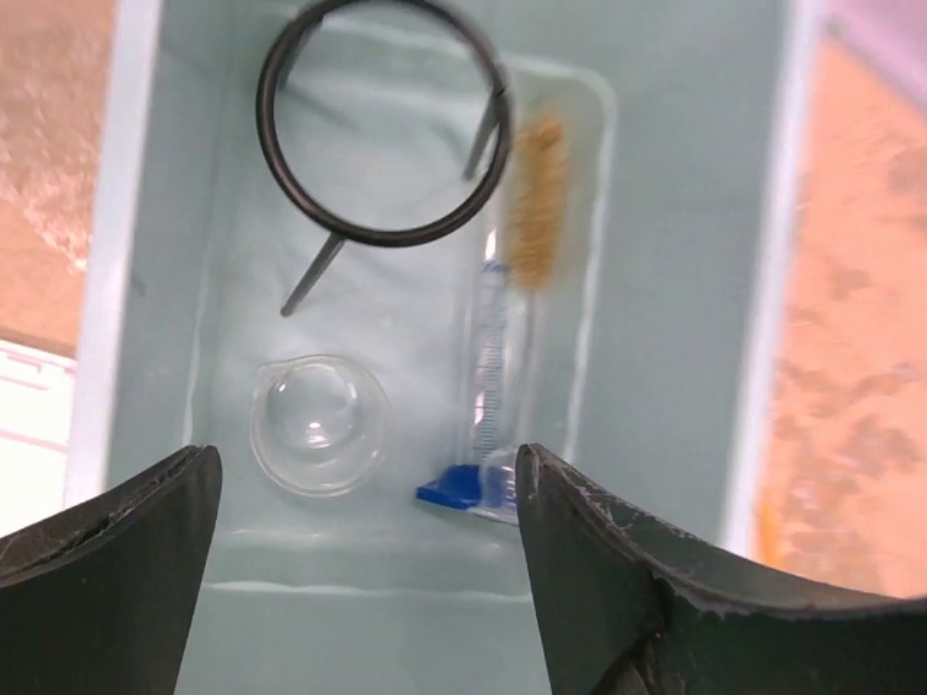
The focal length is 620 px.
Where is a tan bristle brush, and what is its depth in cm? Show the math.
Pixel: (540, 144)
Opposite edges: (531, 292), (544, 112)
Span in pixels = sqrt((544 - 531)^2 + (292 - 112)^2) = 180 px
Real span ≈ 9.1 cm
Depth = focal length * real span / span in pixels = 620 * 9.1 / 180 = 31.3 cm
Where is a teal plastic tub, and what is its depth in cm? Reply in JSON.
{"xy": [365, 597], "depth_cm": 28.7}
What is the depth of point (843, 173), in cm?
37.4
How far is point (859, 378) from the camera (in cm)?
38.2
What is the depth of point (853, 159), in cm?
37.5
